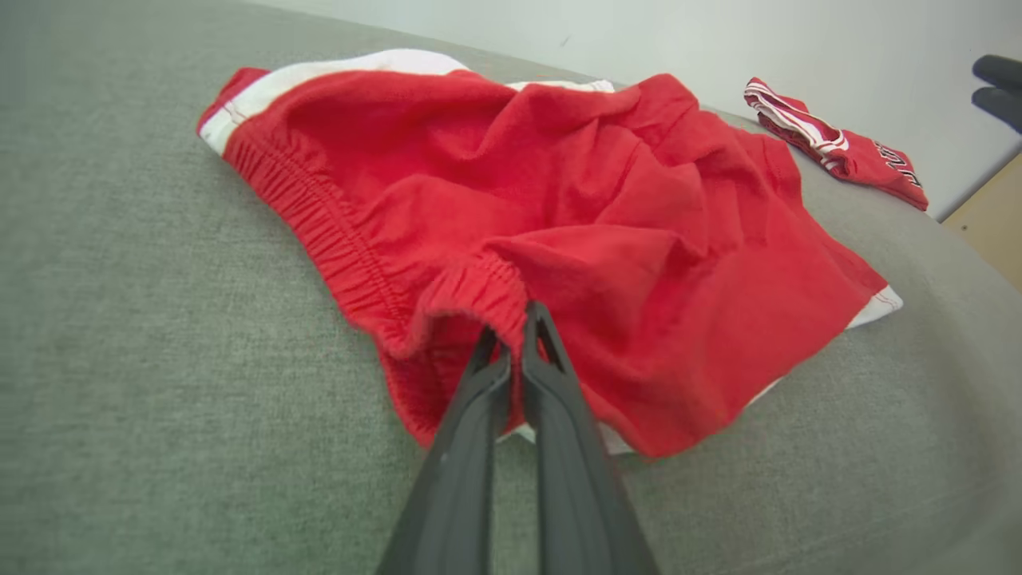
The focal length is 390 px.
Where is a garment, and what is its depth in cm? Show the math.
Position in the image: (477, 196)
Edges: (434, 53), (704, 436)
Span in pixels = √((704 − 434)² + (436 − 53)²) = 469 px
Real span ≈ 18.9 cm
Distance from the camera = focal length × real span ÷ span in pixels = 390 × 18.9 ÷ 469 = 15.7 cm
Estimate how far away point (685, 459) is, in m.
0.129
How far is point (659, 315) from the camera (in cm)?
13.9
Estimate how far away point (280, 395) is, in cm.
10.4
